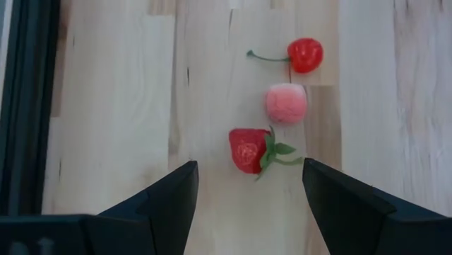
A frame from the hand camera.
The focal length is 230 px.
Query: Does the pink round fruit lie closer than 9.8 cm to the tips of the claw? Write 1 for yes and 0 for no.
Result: 1
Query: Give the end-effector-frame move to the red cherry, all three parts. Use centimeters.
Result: right: 4.4, up: 5.0 and forward: 7.3
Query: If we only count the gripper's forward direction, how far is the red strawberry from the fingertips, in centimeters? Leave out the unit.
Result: 3.5
